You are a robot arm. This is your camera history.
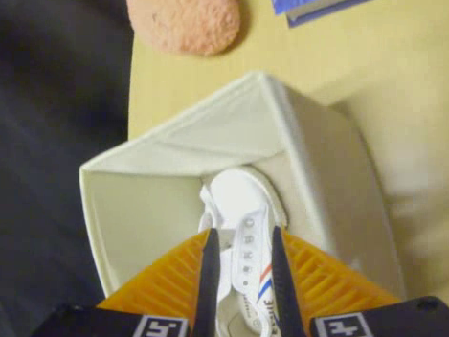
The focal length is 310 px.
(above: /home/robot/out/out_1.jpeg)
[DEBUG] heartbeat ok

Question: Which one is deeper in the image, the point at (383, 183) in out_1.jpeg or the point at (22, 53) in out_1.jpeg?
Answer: The point at (22, 53) in out_1.jpeg.

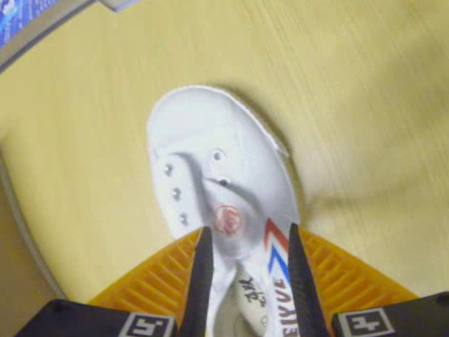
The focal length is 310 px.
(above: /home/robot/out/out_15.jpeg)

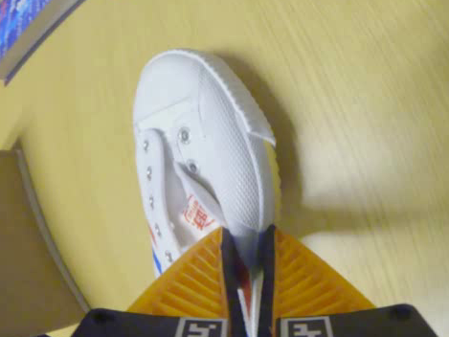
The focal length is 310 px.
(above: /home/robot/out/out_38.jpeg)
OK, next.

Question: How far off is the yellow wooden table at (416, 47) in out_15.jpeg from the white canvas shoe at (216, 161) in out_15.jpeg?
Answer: 0.175 meters.

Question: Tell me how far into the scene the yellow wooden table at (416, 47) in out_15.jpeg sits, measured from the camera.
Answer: 0.186 meters.

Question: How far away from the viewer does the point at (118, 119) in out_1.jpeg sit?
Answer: 0.633 meters.

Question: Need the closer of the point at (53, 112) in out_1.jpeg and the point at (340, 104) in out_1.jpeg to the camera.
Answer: The point at (340, 104) in out_1.jpeg.

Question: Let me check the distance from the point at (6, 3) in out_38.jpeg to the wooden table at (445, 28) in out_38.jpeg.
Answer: 0.575 meters.

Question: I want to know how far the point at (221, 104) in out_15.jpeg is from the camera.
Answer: 0.190 meters.

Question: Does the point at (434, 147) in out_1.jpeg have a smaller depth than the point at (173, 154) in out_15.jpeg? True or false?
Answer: False.

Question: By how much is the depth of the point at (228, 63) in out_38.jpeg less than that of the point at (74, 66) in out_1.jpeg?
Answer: 0.346 meters.

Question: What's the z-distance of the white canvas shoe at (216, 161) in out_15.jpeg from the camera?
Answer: 0.193 meters.

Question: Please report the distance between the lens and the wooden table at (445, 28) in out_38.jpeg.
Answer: 0.131 meters.

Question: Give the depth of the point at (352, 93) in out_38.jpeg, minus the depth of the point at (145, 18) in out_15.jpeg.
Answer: -0.091 meters.

